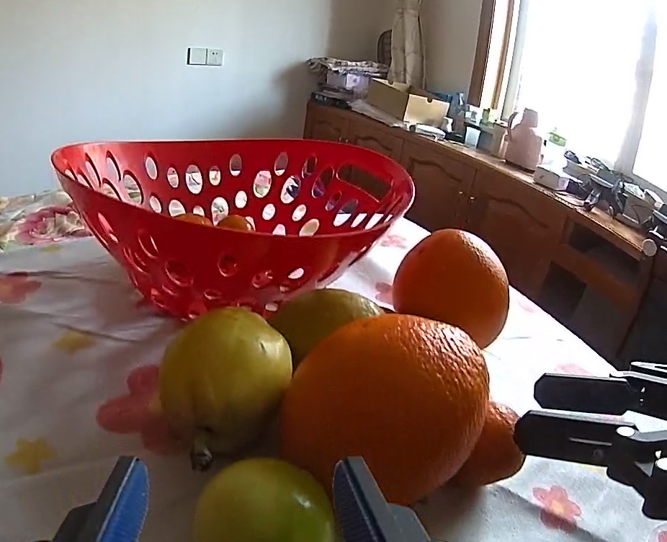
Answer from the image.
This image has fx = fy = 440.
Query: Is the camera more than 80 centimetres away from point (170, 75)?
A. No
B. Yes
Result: B. Yes
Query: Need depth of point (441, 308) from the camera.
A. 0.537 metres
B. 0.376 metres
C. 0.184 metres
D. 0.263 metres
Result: D. 0.263 metres
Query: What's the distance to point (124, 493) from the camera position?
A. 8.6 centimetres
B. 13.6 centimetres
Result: A. 8.6 centimetres
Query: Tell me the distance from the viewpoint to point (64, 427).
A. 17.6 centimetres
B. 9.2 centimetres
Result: A. 17.6 centimetres
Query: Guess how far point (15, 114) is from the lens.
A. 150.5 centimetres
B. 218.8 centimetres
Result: A. 150.5 centimetres
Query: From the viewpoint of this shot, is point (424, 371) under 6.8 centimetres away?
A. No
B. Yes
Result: A. No
